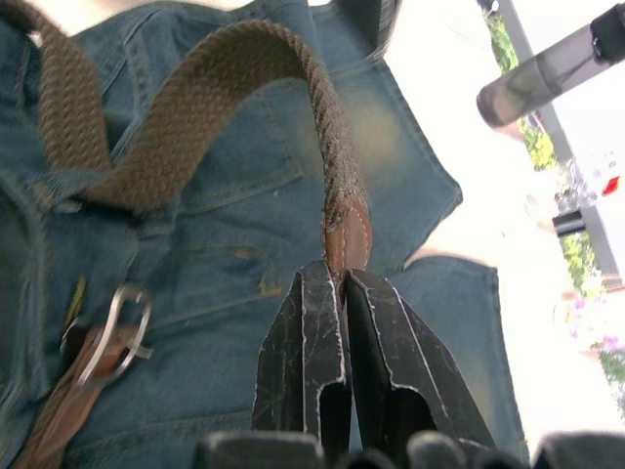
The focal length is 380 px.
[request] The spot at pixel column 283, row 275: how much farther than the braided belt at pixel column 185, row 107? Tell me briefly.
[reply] 9.0 centimeters farther.
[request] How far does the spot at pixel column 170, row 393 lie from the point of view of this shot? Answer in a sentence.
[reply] It's about 19.5 centimeters away.
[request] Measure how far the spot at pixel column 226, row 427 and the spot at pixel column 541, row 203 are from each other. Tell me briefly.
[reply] 51.6 centimeters or so.
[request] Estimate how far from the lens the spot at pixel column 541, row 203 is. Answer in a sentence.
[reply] Its depth is about 52.9 centimeters.
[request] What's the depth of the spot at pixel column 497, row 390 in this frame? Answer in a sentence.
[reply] That's 35.9 centimeters.
